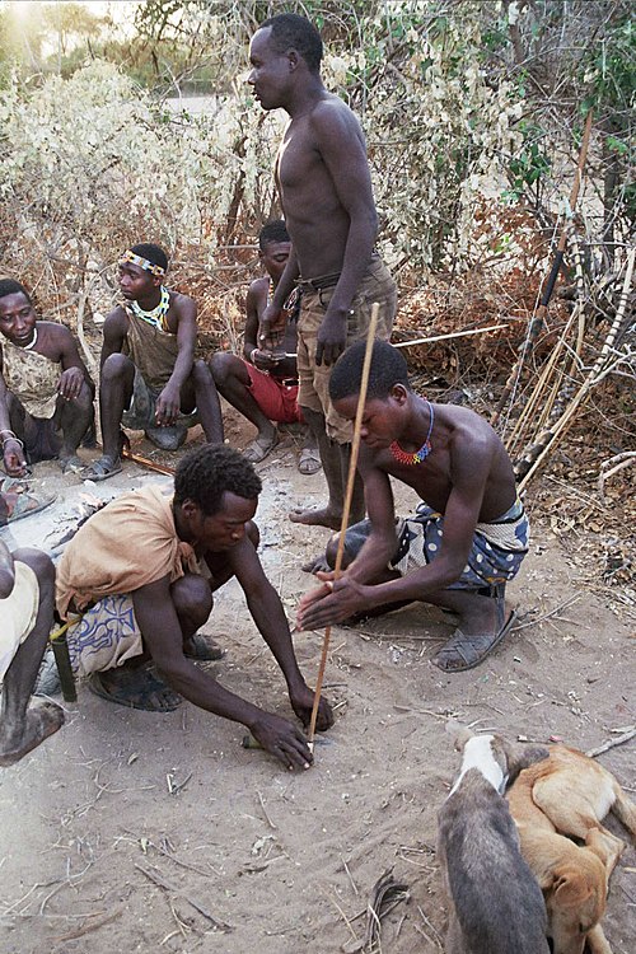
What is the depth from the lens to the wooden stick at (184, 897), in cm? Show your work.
Edge pixels: (136, 863), (227, 932)
Real size parallel to the image plane ≈ 28.1 cm
Size in the image = √((227 − 136)² + (932 − 863)²) = 114 px
Focal length ≈ 840 px
Distance = focal length × real size ÷ size in the image = 840 × 28.1 ÷ 114 = 207.1 cm
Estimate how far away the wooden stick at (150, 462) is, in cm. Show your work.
Edge pixels: (122, 452), (172, 475)
Real size parallel to the image plane ≈ 31.1 cm
Size in the image = √((172 − 122)² + (475 − 452)²) = 55 px
Distance = focal length × real size ÷ size in the image = 840 × 31.1 ÷ 55 = 475.0 cm
